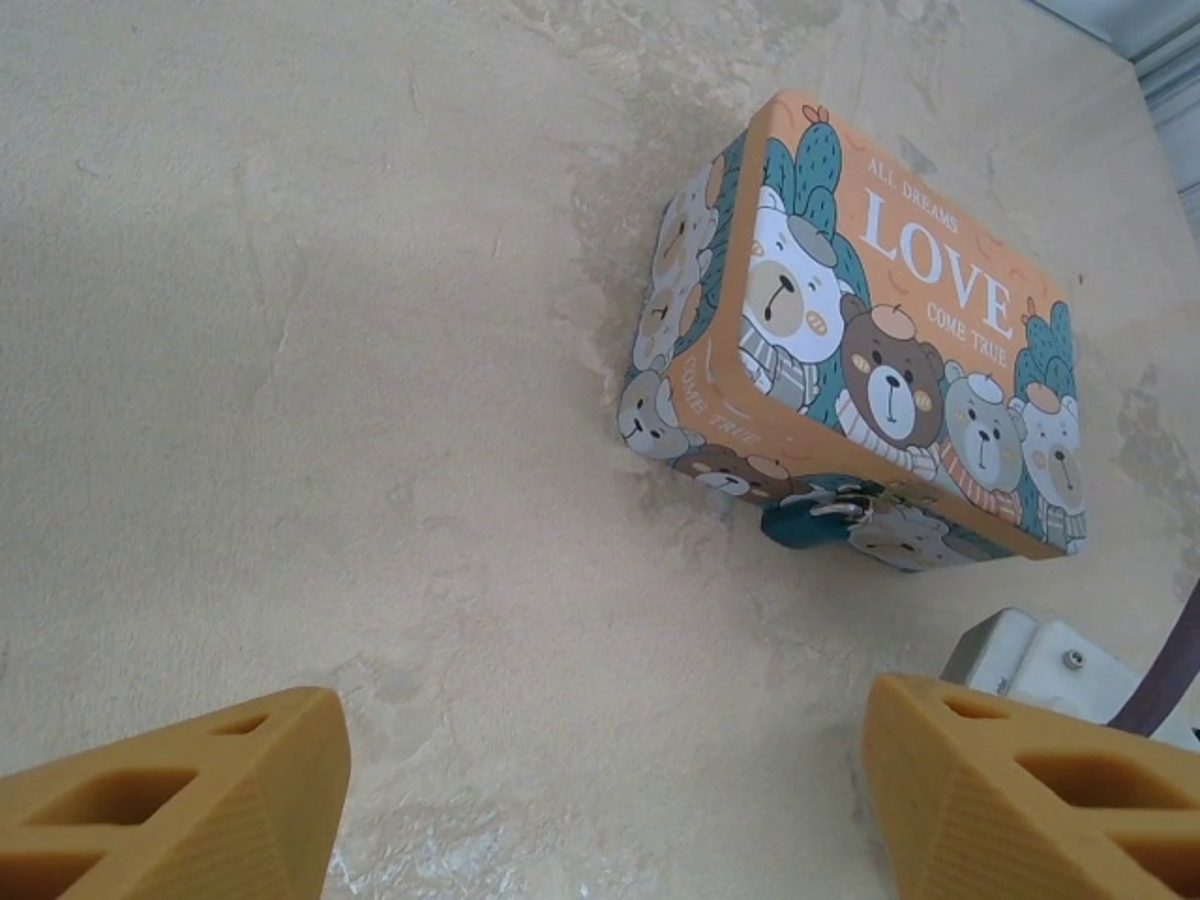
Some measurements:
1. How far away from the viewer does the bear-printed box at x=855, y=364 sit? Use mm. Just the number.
237
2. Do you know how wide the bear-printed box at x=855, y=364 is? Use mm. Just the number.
205
